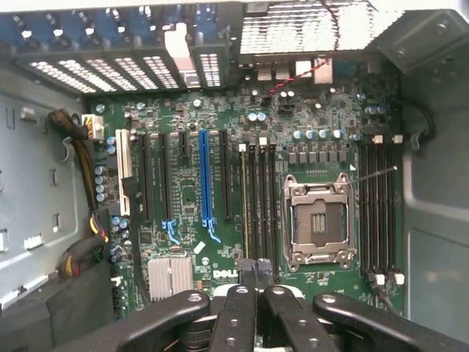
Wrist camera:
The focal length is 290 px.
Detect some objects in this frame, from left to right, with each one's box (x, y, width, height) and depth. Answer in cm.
- black cable bundle: [48, 109, 49, 101]; 23.4 cm
- green computer motherboard: [89, 63, 313, 253]; 30.8 cm
- white expansion slot: [116, 129, 16, 87]; 29.2 cm
- black expansion slot: [139, 135, 16, 87]; 29.9 cm
- black memory slot: [158, 133, 14, 88]; 29.9 cm
- black expansion slot: [178, 131, 12, 27]; 30.0 cm
- blue expansion slot: [199, 130, 22, 113]; 30.0 cm
- black memory slot: [219, 130, 13, 89]; 29.9 cm
- black memory slot: [239, 151, 14, 107]; 30.8 cm
- black memory slot: [248, 144, 11, 116]; 30.3 cm
- black memory slot: [259, 145, 12, 114]; 30.8 cm
- black memory slot: [268, 143, 12, 140]; 30.8 cm
- black memory slot: [358, 146, 12, 128]; 31.1 cm
- black memory slot: [368, 145, 9, 124]; 31.0 cm
- black memory slot: [377, 144, 11, 128]; 30.8 cm
- black memory slot: [386, 147, 10, 121]; 30.9 cm
- black cable bundle: [395, 98, 41, 46]; 26.8 cm

